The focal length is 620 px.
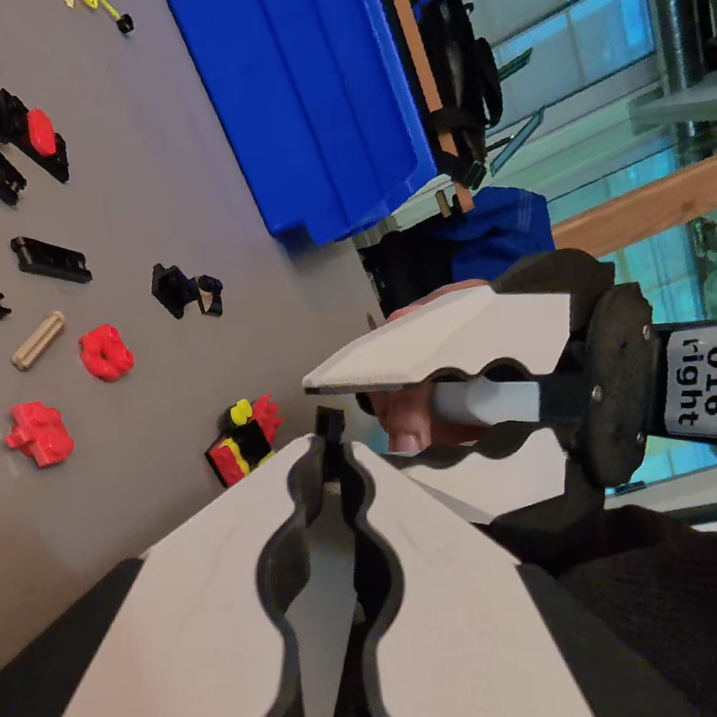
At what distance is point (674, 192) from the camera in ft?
9.042

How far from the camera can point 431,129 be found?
1679mm

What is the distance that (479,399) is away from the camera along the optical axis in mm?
234

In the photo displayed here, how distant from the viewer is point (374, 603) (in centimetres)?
10.0

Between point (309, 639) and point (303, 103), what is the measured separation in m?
0.299

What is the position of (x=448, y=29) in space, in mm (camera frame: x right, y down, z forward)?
(205, -707, 1652)

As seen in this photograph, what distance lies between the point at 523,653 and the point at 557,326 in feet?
0.485

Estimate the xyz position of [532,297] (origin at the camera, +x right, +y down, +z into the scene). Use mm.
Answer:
(53, -15, 199)

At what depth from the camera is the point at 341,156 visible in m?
0.399

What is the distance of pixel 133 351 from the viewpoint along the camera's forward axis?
0.223 meters

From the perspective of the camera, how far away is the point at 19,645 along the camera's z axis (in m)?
0.127

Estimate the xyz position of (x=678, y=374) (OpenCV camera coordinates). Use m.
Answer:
(0.122, 0.010, 0.244)

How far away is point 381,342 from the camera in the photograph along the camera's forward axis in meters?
0.164

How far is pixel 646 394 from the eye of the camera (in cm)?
24.6
